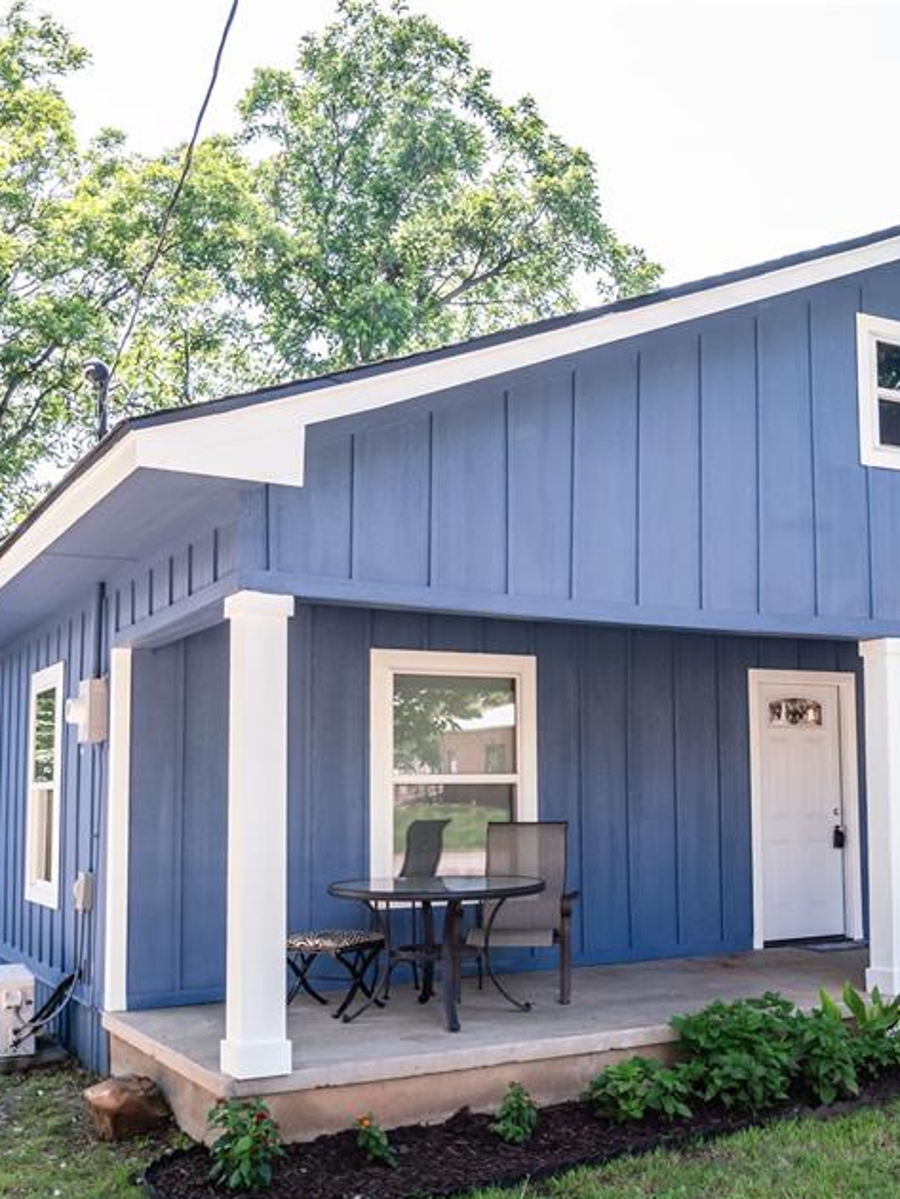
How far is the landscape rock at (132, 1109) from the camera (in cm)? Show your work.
Opposite edges: (85, 1109), (170, 1110)
Physical size ~ 37.7 cm
Apparent size = sqrt((170 - 85)**2 + (1110 - 1109)**2) = 85 px
Focal length ~ 1350 px
Distance = focal length * physical size / apparent size = 1350 * 37.7 / 85 = 598.8 cm
